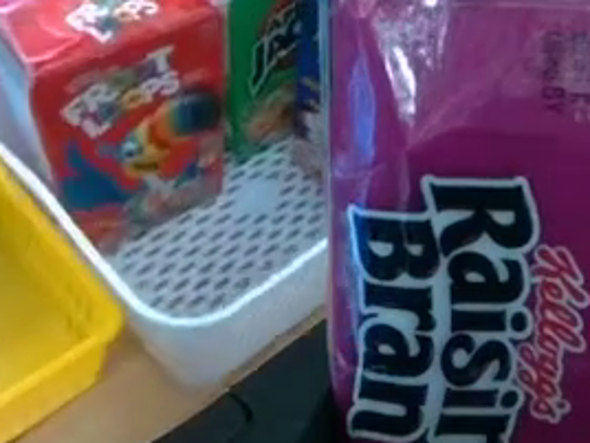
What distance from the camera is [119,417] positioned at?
1.014 feet

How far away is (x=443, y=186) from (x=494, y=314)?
0.014 meters

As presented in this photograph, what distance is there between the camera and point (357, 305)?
71 mm

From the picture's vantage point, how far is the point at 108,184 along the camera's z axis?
11.94 inches

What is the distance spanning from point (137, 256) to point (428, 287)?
0.951ft

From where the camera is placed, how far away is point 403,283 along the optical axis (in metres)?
0.069

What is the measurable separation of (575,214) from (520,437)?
0.024 metres

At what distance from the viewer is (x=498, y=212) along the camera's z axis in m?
0.065

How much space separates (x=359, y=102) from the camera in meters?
0.068

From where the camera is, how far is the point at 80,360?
0.270 m

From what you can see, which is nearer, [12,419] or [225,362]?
[12,419]

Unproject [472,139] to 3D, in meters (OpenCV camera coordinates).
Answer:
(0.017, -0.008, 0.065)

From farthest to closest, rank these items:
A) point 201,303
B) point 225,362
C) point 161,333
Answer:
point 201,303, point 225,362, point 161,333

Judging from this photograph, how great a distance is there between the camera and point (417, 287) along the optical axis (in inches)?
2.70

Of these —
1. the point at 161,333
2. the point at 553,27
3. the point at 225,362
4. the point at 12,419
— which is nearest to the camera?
the point at 553,27

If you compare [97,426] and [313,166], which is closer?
[97,426]

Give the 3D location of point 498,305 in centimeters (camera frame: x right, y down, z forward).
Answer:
(2.0, 0.8, 6.7)

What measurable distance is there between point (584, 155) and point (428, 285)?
19mm

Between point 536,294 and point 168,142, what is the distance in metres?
0.255

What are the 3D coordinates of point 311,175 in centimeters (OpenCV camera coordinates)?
(1.0, -2.4, 37.7)

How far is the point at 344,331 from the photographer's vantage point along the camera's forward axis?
0.073 m

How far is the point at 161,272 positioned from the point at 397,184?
0.934 feet

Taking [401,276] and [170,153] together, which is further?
[170,153]
